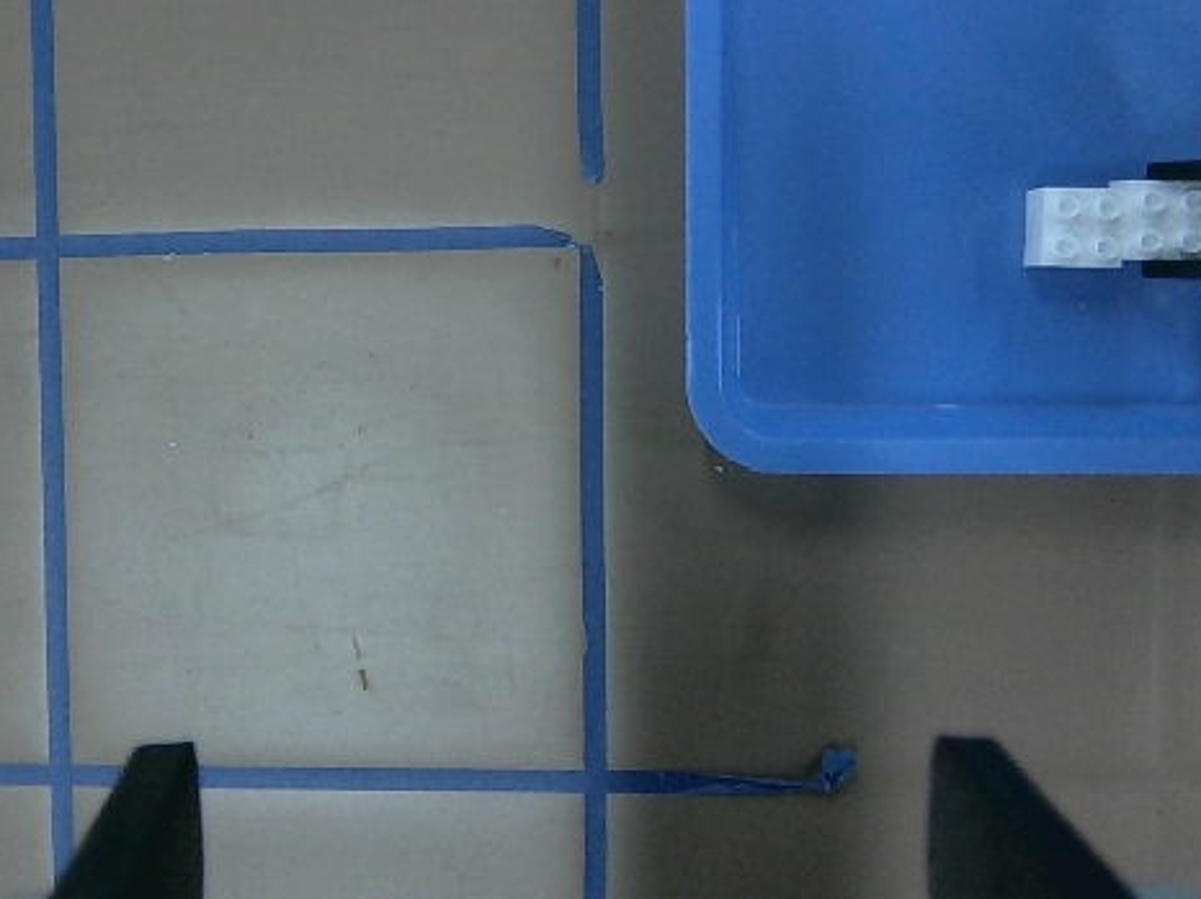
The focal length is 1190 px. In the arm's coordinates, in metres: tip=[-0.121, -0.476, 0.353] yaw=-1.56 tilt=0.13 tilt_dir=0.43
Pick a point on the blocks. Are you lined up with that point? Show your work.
Blocks: at (1114, 227)
Going straight down, the gripper lands at: (559, 460)
Gap right in the image: about 0.225 m
Gap up in the image: about 0.095 m
Image right, in the arm's axes = (cos(yaw), sin(yaw)) = (cos(-1.56), sin(-1.56)) = (0.011, -1.000)
Image up, in the arm's axes = (-sin(yaw), cos(yaw)) = (1.000, 0.011)
Move = gap right * image right + gap up * image up = 0.225 * (0.011, -1.000) + 0.095 * (1.000, 0.011) = (0.097, -0.224) m
Goal = tip + move = (-0.121, -0.476) + (0.097, -0.224) = (-0.024, -0.700) m
Distance to move = sqrt(0.097^2 + (-0.224)^2) = 0.244 m
Lined up (within 0.02 m)? 0.244 >= 0.02, so no
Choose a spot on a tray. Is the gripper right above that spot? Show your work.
Tray: at (990, 446)
Going straight down, the gripper lands at: (559, 460)
Gap right in the image: about 0.172 m
Gap up in the image: about 0.007 m
Image right, in the arm's axes = (cos(yaw), sin(yaw)) = (cos(-1.56), sin(-1.56)) = (0.011, -1.000)
Image up, in the arm's axes = (-sin(yaw), cos(yaw)) = (1.000, 0.011)
Move = gap right * image right + gap up * image up = 0.172 * (0.011, -1.000) + 0.007 * (1.000, 0.011) = (0.009, -0.172) m
Goal = tip + move = (-0.121, -0.476) + (0.009, -0.172) = (-0.112, -0.648) m
Distance to move = sqrt(0.009^2 + (-0.172)^2) = 0.172 m
Lined up (within 0.02 m)? 0.172 >= 0.02, so no
